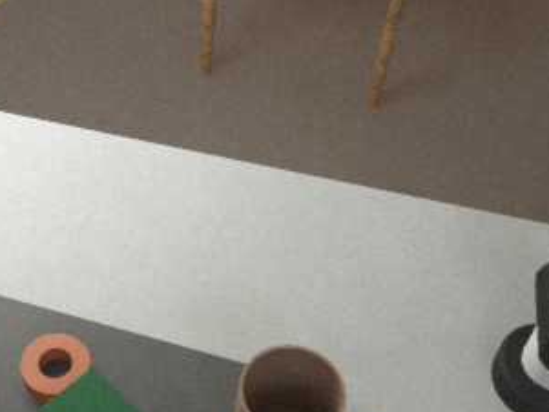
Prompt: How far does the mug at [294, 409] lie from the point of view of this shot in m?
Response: About 0.915 m

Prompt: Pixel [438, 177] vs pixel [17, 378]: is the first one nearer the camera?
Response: Nope

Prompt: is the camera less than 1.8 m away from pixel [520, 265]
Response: Yep

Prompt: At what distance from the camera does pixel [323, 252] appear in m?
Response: About 1.041 m

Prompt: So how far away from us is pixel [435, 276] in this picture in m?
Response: About 1.035 m

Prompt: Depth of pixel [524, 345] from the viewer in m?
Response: About 0.950 m

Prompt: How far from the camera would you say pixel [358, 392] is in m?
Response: About 0.940 m

